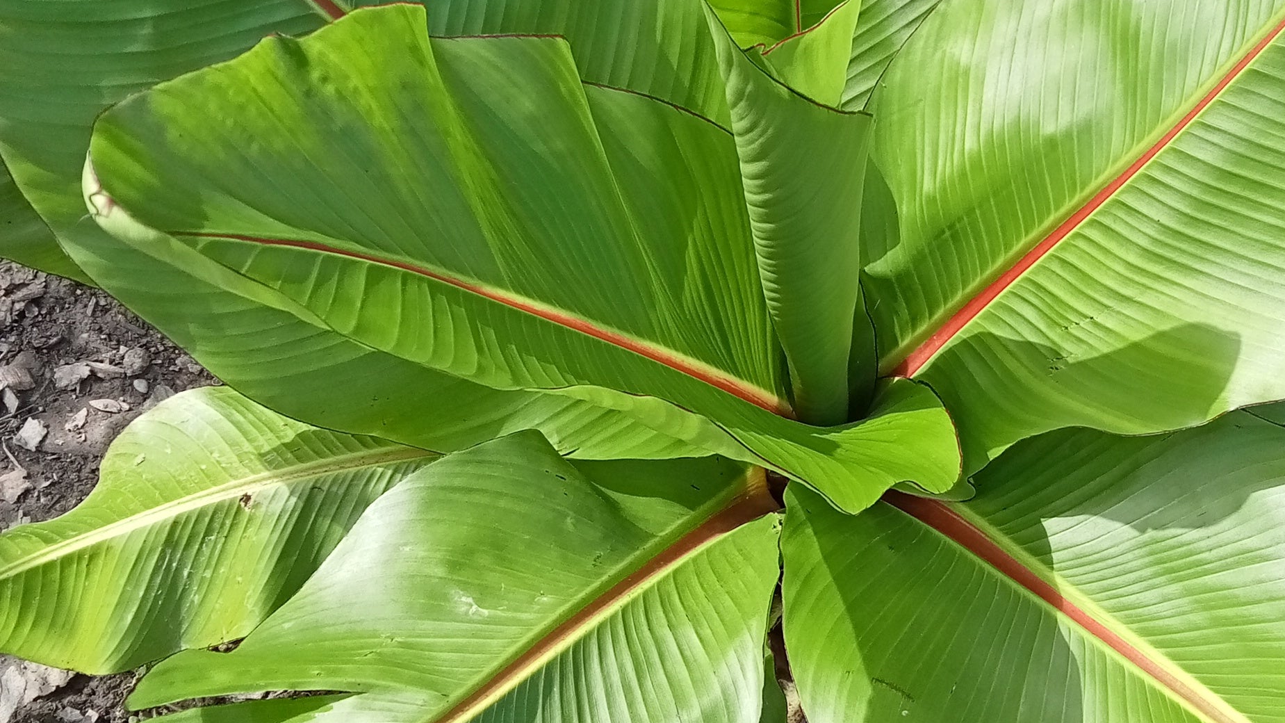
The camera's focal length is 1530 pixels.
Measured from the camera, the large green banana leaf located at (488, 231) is 70.9 cm away.
